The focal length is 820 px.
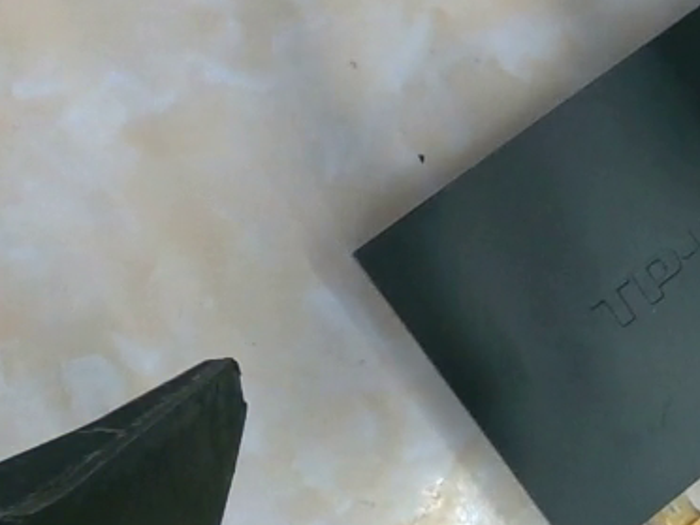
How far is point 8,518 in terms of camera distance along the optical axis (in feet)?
0.276

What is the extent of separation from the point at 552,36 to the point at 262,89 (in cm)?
8.1

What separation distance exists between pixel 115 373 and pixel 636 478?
137 millimetres

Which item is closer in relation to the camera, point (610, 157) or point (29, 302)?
point (610, 157)

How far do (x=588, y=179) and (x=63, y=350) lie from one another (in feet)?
0.464

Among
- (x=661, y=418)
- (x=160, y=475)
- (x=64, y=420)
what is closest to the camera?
(x=160, y=475)

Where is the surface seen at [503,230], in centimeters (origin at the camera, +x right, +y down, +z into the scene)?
(3.8, -0.8, 19.7)

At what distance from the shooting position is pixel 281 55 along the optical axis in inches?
8.77

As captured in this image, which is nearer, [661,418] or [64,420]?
[661,418]

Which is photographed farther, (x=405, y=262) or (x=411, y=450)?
(x=411, y=450)

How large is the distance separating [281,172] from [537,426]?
0.094 metres

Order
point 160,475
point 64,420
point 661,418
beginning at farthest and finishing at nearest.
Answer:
point 64,420, point 661,418, point 160,475

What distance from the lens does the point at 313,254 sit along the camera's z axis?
222mm

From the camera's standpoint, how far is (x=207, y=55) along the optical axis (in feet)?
0.730

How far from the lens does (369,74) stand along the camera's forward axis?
0.731 ft

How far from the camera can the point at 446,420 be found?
0.222m

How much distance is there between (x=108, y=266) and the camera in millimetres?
222

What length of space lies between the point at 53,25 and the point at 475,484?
164 mm

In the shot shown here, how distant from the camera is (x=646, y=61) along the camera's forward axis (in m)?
0.198

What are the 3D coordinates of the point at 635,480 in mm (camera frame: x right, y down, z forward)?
(72, 55, 195)

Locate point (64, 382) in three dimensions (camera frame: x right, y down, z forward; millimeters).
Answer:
(-72, 31, 222)

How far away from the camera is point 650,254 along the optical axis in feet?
0.642
